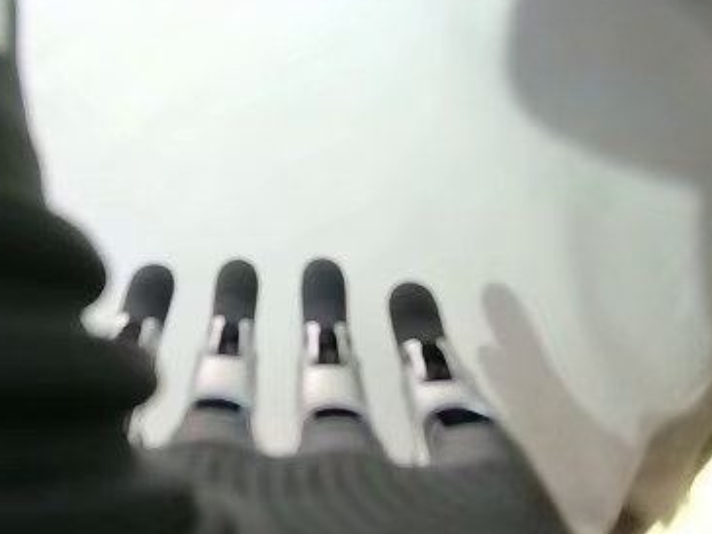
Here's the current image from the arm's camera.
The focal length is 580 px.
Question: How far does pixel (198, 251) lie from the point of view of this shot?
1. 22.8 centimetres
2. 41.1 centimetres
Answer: 2. 41.1 centimetres

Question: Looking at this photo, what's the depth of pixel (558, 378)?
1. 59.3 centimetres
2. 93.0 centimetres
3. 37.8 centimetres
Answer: 3. 37.8 centimetres

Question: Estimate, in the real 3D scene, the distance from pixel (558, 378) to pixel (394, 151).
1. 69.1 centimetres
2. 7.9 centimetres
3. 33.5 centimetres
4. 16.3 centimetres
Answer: 4. 16.3 centimetres

